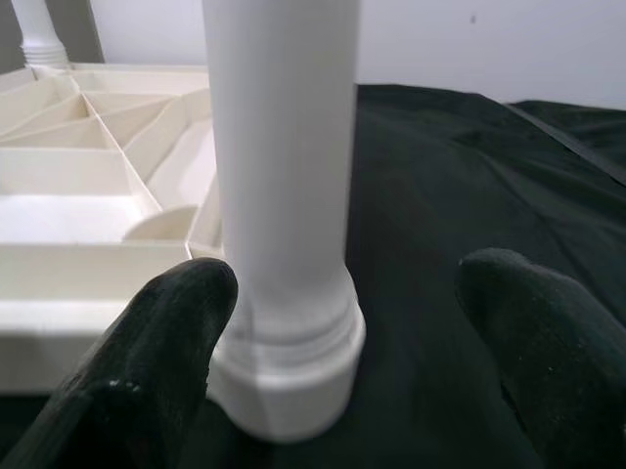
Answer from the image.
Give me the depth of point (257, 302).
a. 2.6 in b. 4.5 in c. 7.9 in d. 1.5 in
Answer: b
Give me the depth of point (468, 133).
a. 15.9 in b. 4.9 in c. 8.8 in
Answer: a
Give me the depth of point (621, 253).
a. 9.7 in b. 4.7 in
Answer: a
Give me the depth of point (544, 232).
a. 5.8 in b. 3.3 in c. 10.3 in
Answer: c
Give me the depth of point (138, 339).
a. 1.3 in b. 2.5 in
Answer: b
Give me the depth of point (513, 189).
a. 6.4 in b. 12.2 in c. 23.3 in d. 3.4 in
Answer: b
